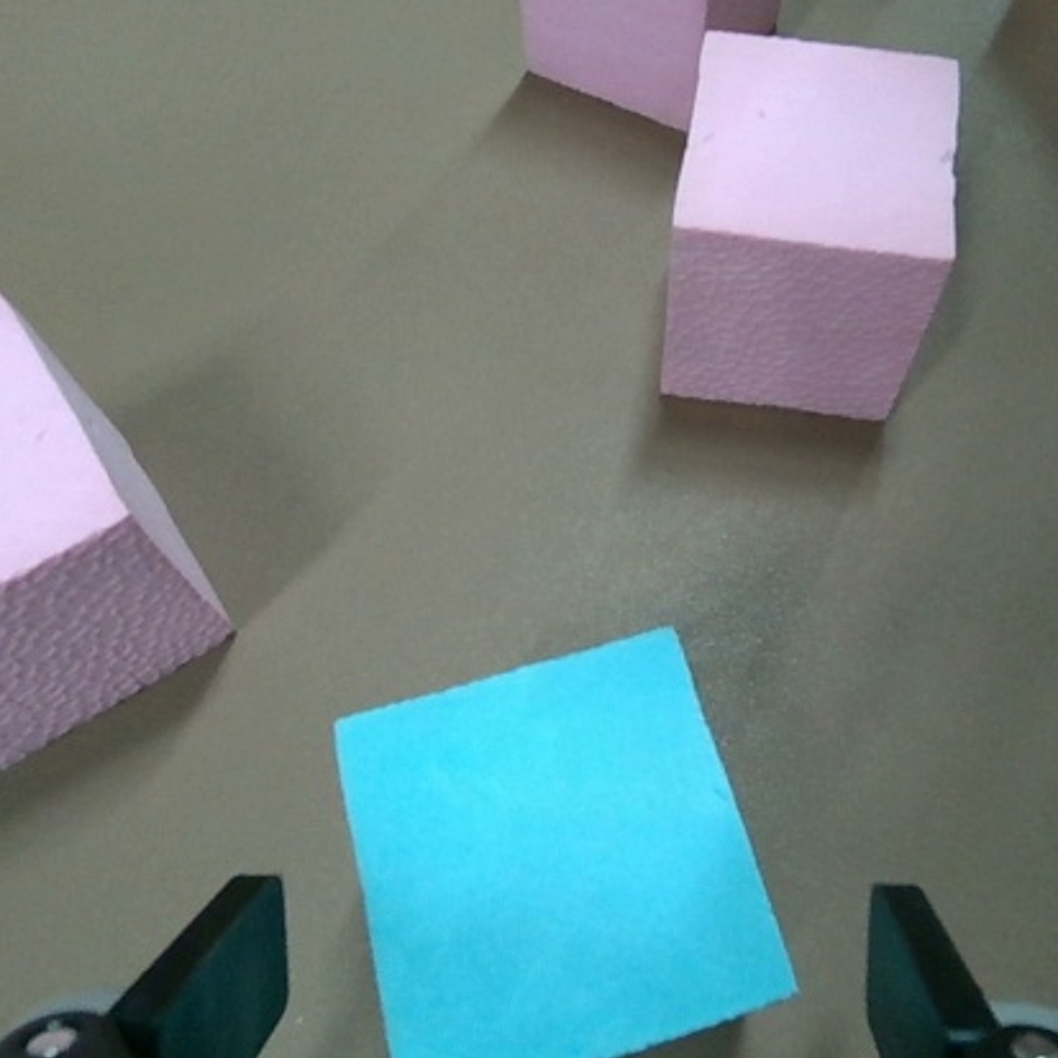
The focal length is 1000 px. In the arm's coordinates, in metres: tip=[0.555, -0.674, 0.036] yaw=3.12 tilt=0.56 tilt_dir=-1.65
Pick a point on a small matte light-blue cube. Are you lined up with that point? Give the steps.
Small matte light-blue cube: at (562, 872)
Going straight down, the gripper lands at: (578, 934)
Gap right in the image ≈ -0.002 m
Gap up in the image ≈ 0.007 m
Image right, in the arm's axes = (cos(yaw), sin(yaw)) = (cos(3.12), sin(3.12)) = (-1.000, 0.022)
Image up, in the arm's axes = (-sin(yaw), cos(yaw)) = (-0.022, -1.000)
Move = gap right * image right + gap up * image up = -0.002 * (-1.000, 0.022) + 0.007 * (-0.022, -1.000) = (0.002, -0.007) m
Goal = tip + move = (0.555, -0.674) + (0.002, -0.007) = (0.557, -0.681) m
Length of the move = sqrt(0.002^2 + (-0.007)^2) = 0.007 m
Lined up (within 0.02 m)? 0.007 < 0.02, so yes
